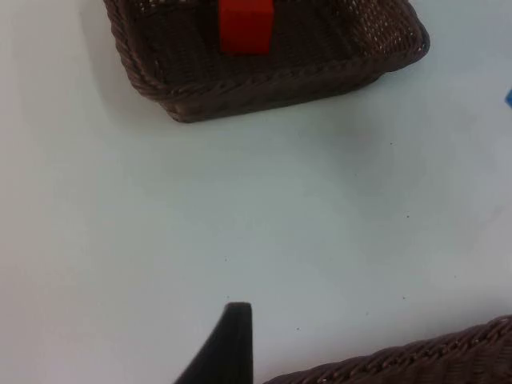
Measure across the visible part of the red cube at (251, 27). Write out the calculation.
Real size: about 5.2 cm
Edges: (218, 27), (272, 27)
Size in pixels = 272 - 218 = 54 px
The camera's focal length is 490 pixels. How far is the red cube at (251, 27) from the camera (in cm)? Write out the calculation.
Depth = focal length * real size / size in pixels = 490 * 5.2 / 54 = 47.2 cm
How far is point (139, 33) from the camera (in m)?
0.484
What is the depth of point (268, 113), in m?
0.501
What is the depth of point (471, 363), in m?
0.359
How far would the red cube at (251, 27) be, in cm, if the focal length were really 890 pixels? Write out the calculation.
Depth = focal length * real size / size in pixels = 890 * 5.2 / 54 = 85.7 cm
